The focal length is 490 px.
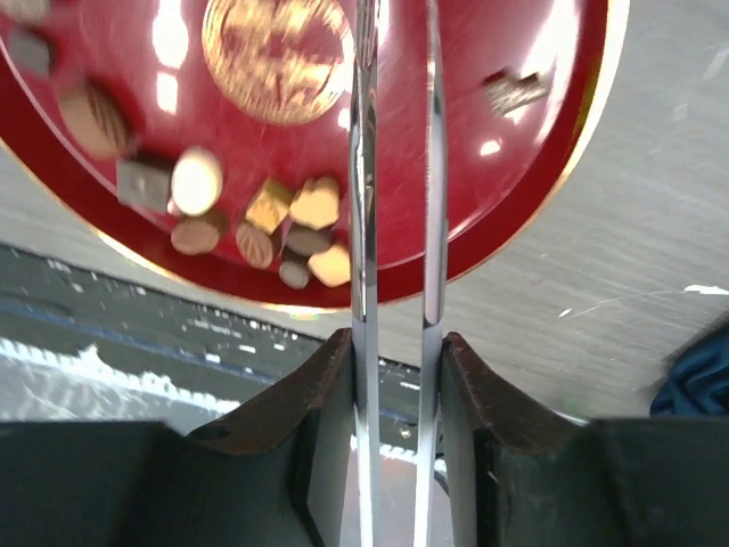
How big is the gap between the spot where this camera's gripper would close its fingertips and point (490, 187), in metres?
0.154

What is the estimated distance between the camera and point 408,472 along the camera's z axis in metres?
0.482

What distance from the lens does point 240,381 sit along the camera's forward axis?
0.419 metres

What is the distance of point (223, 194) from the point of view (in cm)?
29.8

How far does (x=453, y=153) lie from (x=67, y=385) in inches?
15.62

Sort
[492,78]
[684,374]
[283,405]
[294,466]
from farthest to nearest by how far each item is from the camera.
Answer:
1. [684,374]
2. [492,78]
3. [283,405]
4. [294,466]

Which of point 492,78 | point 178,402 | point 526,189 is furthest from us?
point 178,402

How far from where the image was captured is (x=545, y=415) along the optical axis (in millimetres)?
79

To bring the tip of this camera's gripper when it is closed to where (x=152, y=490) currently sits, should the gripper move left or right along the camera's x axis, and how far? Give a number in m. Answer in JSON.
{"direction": "left", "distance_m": 0.025}

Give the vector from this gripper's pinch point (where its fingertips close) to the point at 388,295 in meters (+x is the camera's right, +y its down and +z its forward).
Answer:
(0.006, -0.006, 0.158)

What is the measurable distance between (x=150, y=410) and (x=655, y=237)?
436mm

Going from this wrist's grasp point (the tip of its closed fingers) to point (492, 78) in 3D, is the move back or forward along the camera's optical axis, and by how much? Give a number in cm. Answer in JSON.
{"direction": "forward", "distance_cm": 8.6}

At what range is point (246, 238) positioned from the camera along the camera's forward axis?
299 millimetres

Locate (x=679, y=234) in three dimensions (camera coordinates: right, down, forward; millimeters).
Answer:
(187, -23, 277)

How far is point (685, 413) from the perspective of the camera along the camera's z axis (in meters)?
0.329

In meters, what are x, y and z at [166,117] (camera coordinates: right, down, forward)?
(-0.104, -0.083, 0.271)

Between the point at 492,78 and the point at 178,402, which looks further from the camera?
the point at 178,402

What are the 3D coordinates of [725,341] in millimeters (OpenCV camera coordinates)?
(241, 45, 308)

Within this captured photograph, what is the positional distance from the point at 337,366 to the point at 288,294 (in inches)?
8.50

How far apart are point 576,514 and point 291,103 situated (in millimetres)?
249

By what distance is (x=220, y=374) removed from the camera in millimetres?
416

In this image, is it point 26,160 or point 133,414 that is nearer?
point 26,160

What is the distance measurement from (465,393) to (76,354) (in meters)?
0.420

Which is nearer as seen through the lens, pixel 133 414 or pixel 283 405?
pixel 283 405

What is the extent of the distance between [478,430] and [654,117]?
23.3cm

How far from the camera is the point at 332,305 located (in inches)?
12.44

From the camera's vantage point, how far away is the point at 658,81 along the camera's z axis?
0.226 meters
